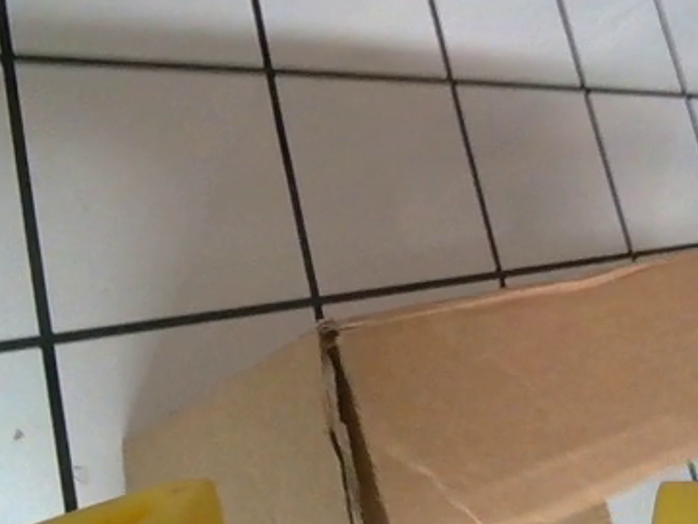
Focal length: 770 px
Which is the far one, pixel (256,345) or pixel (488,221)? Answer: Pixel (488,221)
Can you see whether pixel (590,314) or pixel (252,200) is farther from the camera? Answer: Pixel (252,200)
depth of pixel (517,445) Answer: About 15.1 centimetres
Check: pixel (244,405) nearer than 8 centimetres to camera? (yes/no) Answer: No
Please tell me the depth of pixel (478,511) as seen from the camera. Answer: About 14.3 centimetres
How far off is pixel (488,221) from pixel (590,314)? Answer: About 19.6 centimetres
